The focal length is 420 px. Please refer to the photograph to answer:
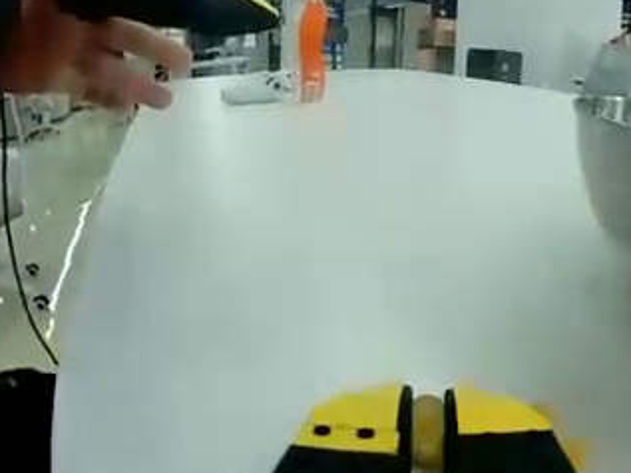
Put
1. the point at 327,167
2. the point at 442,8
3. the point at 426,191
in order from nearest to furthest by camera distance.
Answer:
the point at 426,191, the point at 327,167, the point at 442,8

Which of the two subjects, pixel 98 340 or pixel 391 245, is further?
pixel 391 245

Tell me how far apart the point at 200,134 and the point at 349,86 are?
63.3 cm

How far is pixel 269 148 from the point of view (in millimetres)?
462

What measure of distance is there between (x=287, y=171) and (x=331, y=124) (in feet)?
0.760

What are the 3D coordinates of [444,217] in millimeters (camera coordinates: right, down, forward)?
(84, -12, 266)

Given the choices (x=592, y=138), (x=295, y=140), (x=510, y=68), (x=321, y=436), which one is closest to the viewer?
(x=321, y=436)

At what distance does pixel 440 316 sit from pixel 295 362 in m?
0.064

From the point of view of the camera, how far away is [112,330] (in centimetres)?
17.2

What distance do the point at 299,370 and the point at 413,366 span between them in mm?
41

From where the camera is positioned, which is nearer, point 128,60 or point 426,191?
point 128,60

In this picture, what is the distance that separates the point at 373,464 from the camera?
72 millimetres

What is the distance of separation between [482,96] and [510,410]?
972mm

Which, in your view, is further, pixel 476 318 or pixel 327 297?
pixel 327 297

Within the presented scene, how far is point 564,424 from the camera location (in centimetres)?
10.8

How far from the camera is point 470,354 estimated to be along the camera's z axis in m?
0.147

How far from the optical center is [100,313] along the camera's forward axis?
0.605ft

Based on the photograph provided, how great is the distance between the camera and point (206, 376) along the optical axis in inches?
5.84

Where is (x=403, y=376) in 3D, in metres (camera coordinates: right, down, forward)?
(0.029, 0.050, 0.142)

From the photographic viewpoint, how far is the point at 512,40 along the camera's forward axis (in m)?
2.649

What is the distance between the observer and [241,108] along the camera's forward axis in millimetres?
769

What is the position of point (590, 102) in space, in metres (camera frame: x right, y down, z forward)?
(0.130, -0.064, 0.163)

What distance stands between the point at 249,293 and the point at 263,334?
0.034 m
